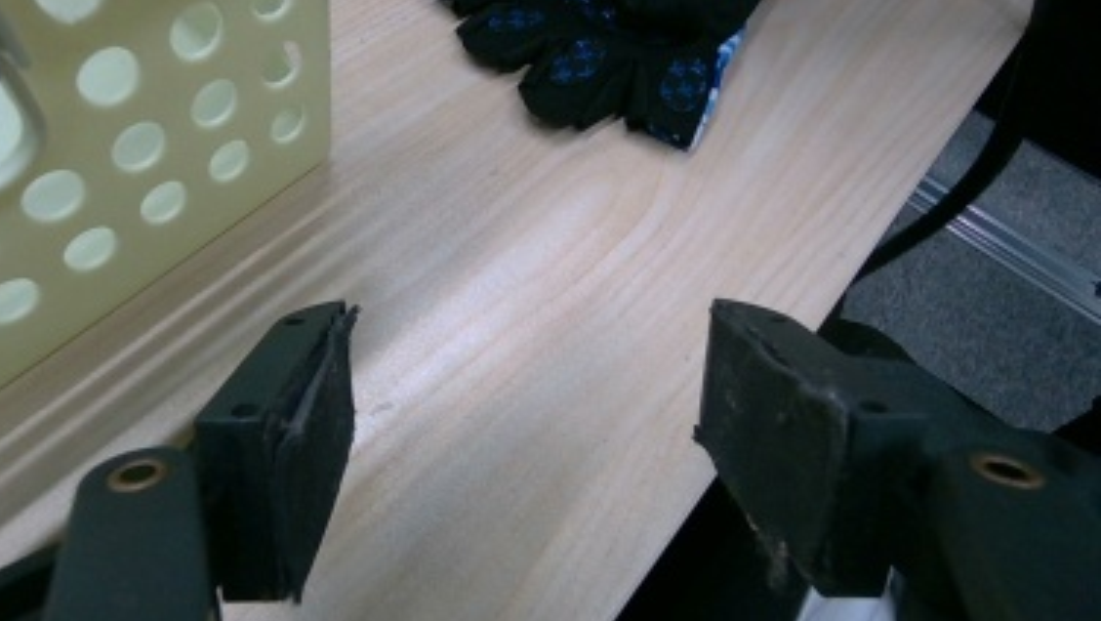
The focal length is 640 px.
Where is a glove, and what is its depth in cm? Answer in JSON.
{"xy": [628, 54], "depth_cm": 17.8}
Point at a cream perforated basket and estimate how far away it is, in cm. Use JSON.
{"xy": [150, 115], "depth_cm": 10.2}
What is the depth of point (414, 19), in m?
0.187
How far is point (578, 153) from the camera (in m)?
0.170
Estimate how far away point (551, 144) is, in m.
0.170
